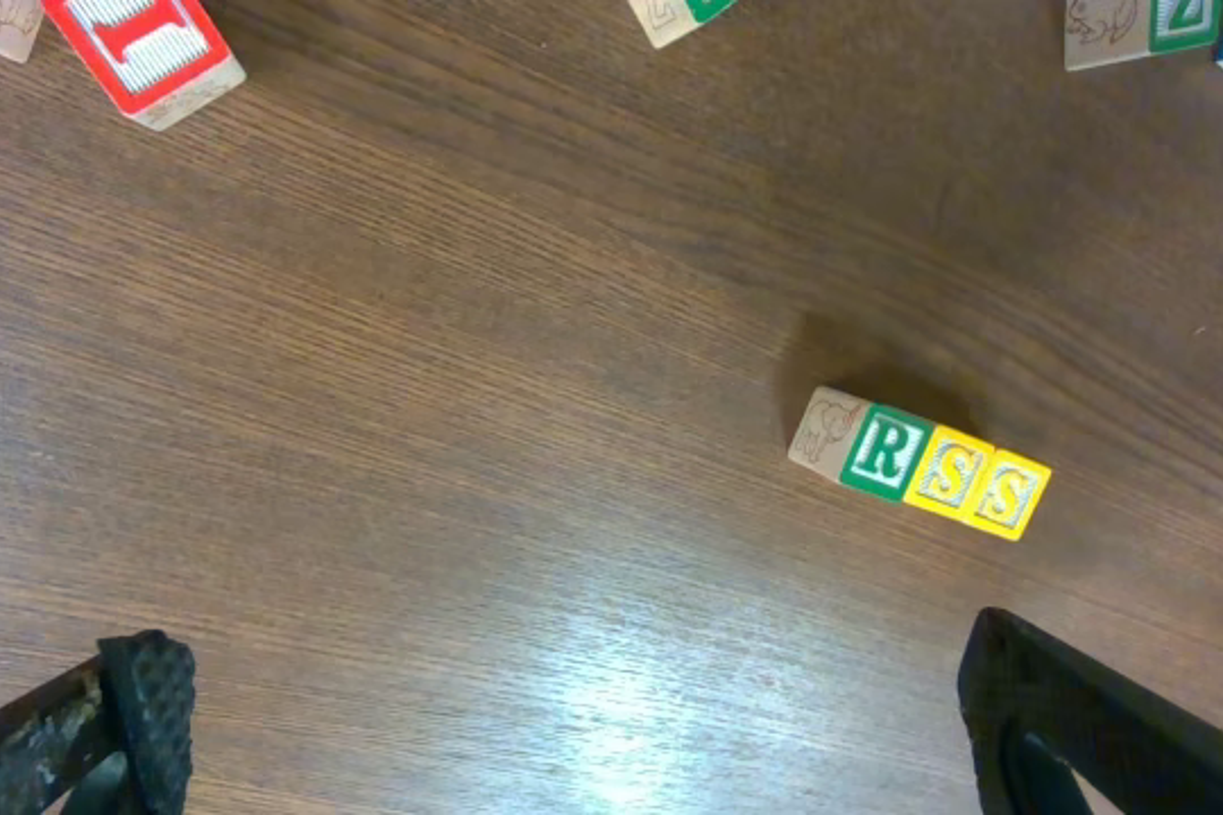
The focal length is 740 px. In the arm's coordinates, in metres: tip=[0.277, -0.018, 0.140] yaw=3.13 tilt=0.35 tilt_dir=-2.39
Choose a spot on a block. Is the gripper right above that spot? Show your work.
Block: at (152, 48)
Going straight down, the gripper lands at: (430, 414)
Error right in the image: about -0.065 m
Error up in the image: about 0.098 m
Image right, in the arm's axes = (cos(yaw), sin(yaw)) = (cos(3.13), sin(3.13)) = (-1.000, 0.012)
Image up, in the arm's axes = (-sin(yaw), cos(yaw)) = (-0.012, -1.000)
Move = error right * image right + error up * image up = -0.065 * (-1.000, 0.012) + 0.098 * (-0.012, -1.000) = (0.064, -0.099) m
New position = tip + move = (0.277, -0.018) + (0.064, -0.099) = (0.341, -0.117) m
Distance to move = sqrt(0.064^2 + (-0.099)^2) = 0.118 m
Lined up (within 0.02 m)? 0.118 >= 0.02, so no
